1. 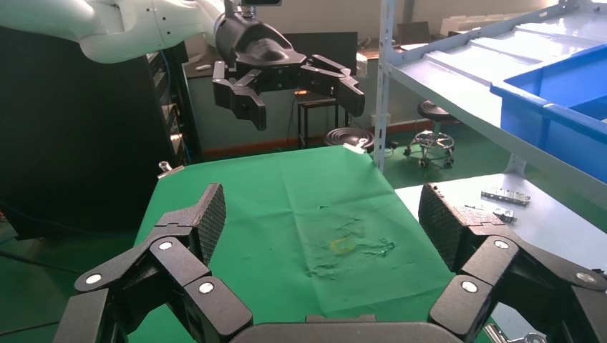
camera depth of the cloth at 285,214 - 2.3 ft
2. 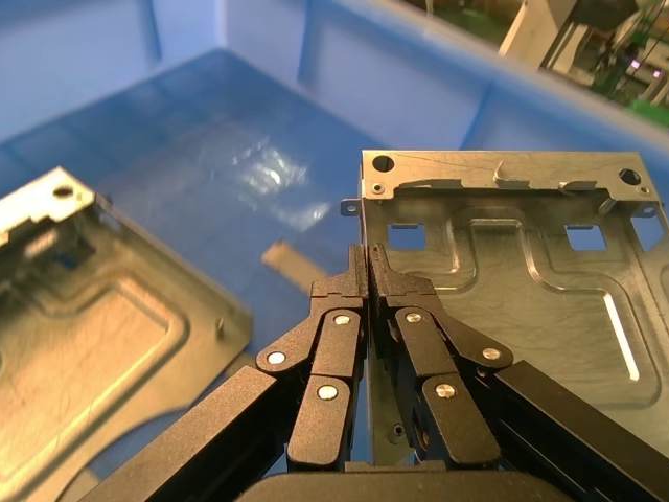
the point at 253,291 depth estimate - 0.8 ft
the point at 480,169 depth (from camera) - 0.6 ft
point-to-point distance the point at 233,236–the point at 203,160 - 0.2 ft
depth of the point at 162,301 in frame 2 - 0.8 ft
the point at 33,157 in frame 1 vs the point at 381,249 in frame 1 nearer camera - the point at 381,249 in frame 1
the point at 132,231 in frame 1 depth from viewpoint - 6.8 ft
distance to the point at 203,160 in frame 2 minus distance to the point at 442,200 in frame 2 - 0.4 ft
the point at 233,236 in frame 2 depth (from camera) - 0.9 ft
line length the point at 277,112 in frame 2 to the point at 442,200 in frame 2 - 0.7 ft
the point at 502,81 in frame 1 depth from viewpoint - 1.2 ft
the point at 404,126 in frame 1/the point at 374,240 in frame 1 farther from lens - the point at 404,126 in frame 1
